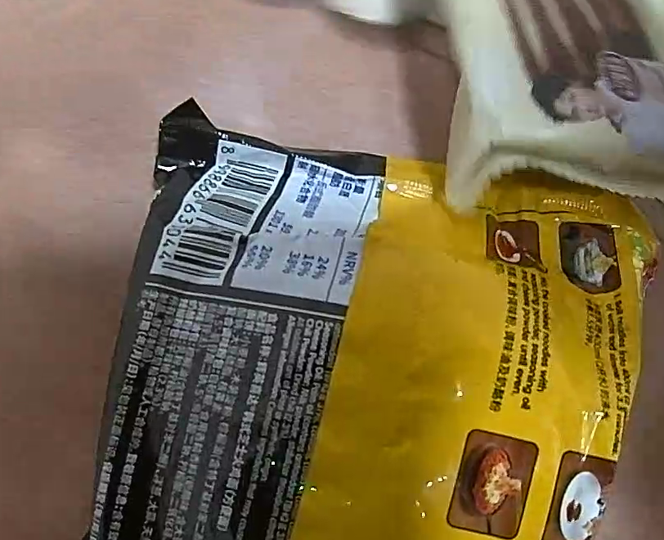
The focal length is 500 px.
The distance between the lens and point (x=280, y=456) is 77 millimeters.
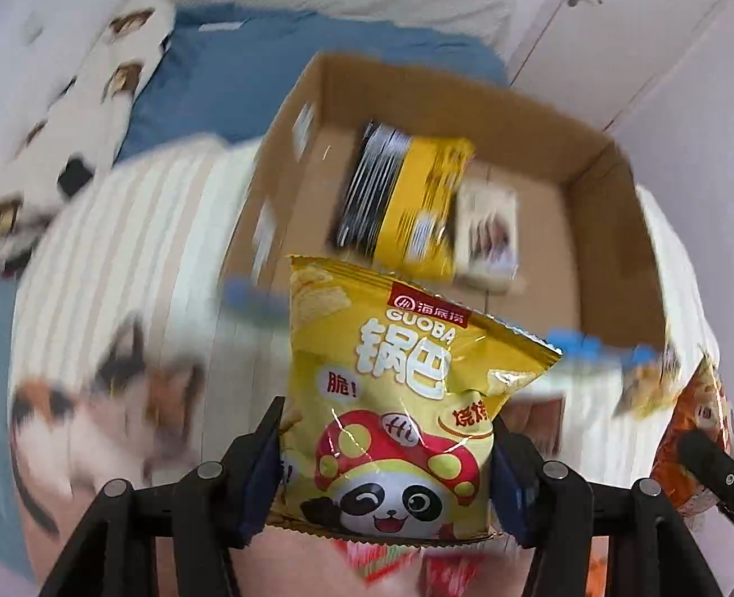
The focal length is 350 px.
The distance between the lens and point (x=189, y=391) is 232 millimeters.
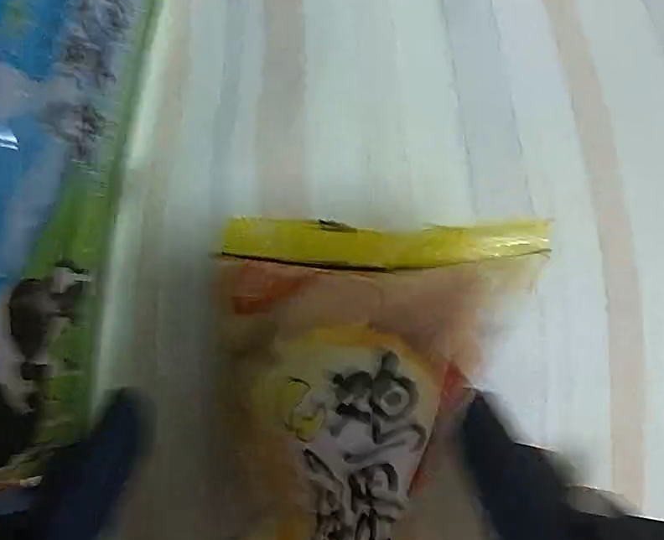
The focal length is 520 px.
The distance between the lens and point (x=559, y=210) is 165 millimeters.
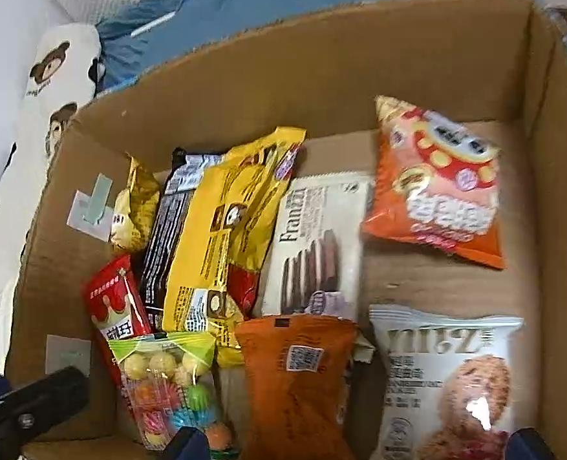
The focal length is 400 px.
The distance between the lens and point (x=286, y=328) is 224 millimeters.
